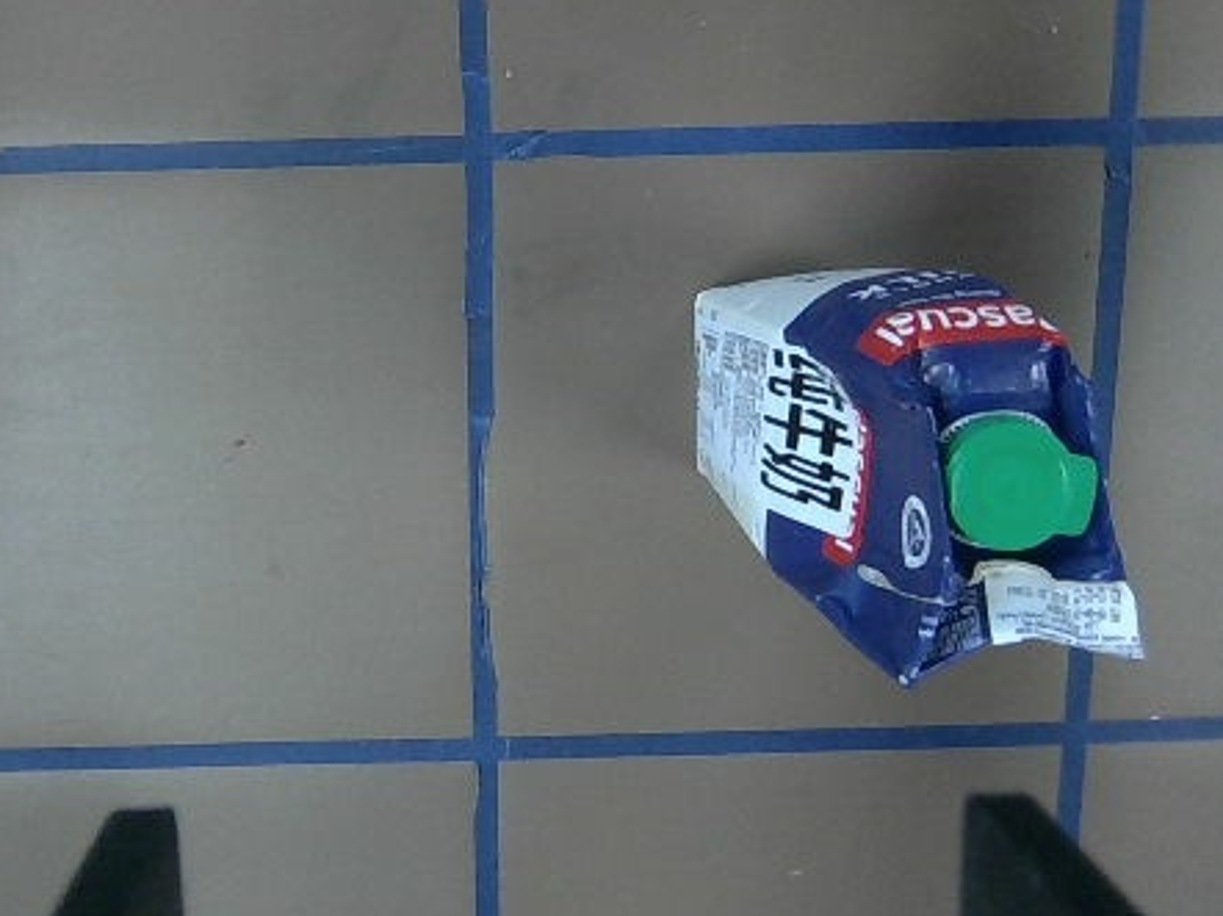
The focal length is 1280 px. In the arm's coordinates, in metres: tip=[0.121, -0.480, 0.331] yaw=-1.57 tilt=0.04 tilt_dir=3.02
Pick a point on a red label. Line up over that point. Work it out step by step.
Red label: pixel (895, 336)
Spot straight below the gripper: (505, 403)
Gap right in the image ≈ 0.095 m
Gap up in the image ≈ 0.043 m
Image right, in the arm's axes = (cos(yaw), sin(yaw)) = (cos(-1.57), sin(-1.57)) = (0.001, -1.000)
Image up, in the arm's axes = (-sin(yaw), cos(yaw)) = (1.000, 0.001)
Move = gap right · image right + gap up · image up = 0.095 · (0.001, -1.000) + 0.043 · (1.000, 0.001) = (0.043, -0.095) m
Goal = tip + move = (0.121, -0.480) + (0.043, -0.095) = (0.164, -0.575) m
Distance to move = √(0.043² + (-0.095)²) = 0.104 m
Lined up to begin with (within 0.02 m)? 0.104 ≥ 0.02, so no
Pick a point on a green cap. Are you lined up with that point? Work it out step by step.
Green cap: pixel (1019, 488)
Spot straight below the gripper: (505, 403)
Gap right in the image ≈ 0.117 m
Gap up in the image ≈ 0.010 m (measured parallel to the ground, though from here the point appears below the landing spot)
Image right, in the arm's axes = (cos(yaw), sin(yaw)) = (cos(-1.57), sin(-1.57)) = (0.001, -1.000)
Image up, in the arm's axes = (-sin(yaw), cos(yaw)) = (1.000, 0.001)
Move = gap right · image right + gap up · image up = 0.117 · (0.001, -1.000) + 0.010 · (1.000, 0.001) = (0.010, -0.117) m
Goal = tip + move = (0.121, -0.480) + (0.010, -0.117) = (0.131, -0.597) m
Distance to move = √(0.010² + (-0.117)²) = 0.117 m
Lined up (within 0.02 m)? 0.117 ≥ 0.02, so no
